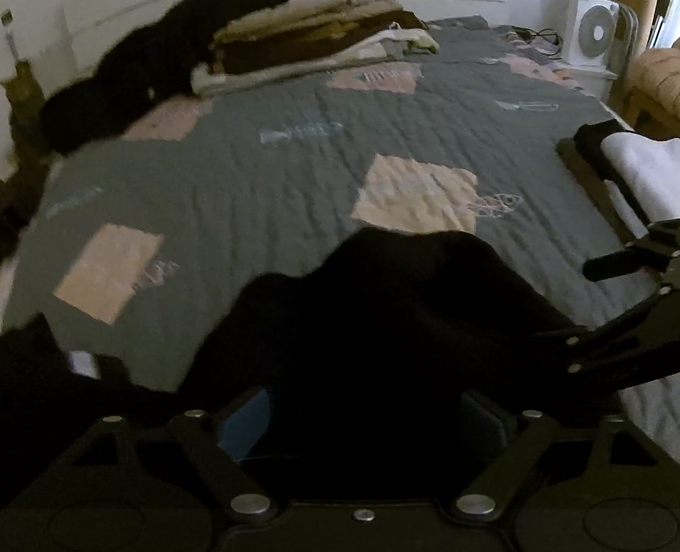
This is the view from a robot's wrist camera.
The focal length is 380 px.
Which is closer to where the photo was taken from, the spot at pixel x=312, y=201 or the spot at pixel x=595, y=452? Reply in plain English. Answer: The spot at pixel x=595, y=452 is the nearer one.
Which is closer to where the photo was taken from, the spot at pixel x=342, y=216 or the spot at pixel x=324, y=28? Reply in plain English. Answer: The spot at pixel x=342, y=216 is the nearer one.
Which is closer to where the photo was taken from, the spot at pixel x=531, y=22 or the spot at pixel x=237, y=43? Reply in plain English. Answer: The spot at pixel x=237, y=43 is the nearer one.
Find the distance between the spot at pixel x=467, y=142 and the camera. Reply in plain English. Answer: Depth: 0.675 metres.
